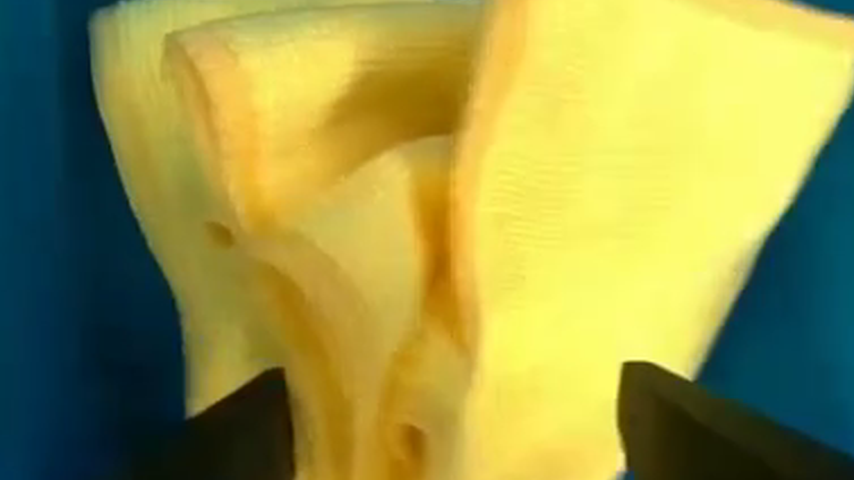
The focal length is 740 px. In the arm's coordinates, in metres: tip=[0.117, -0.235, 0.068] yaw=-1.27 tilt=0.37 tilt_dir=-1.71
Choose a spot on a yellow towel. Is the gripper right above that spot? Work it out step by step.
Yellow towel: pixel (449, 241)
Spot straight below the gripper: (449, 388)
Gap right in the picture ≈ 0.002 m
Gap up in the picture ≈ 0.020 m
Picture right, in the arm's axes = (cos(yaw), sin(yaw)) = (cos(-1.27), sin(-1.27)) = (0.296, -0.955)
Picture up, in the arm's axes = (-sin(yaw), cos(yaw)) = (0.955, 0.296)
Move = gap right × picture right + gap up × picture up = 0.002 × (0.296, -0.955) + 0.020 × (0.955, 0.296) = (0.020, 0.004) m
New position = tip + move = (0.117, -0.235) + (0.020, 0.004) = (0.137, -0.231) m
Distance to move = √(0.020² + 0.004²) = 0.02040 m
Lined up (within 0.02 m)? 0.02040 ≥ 0.02, so no
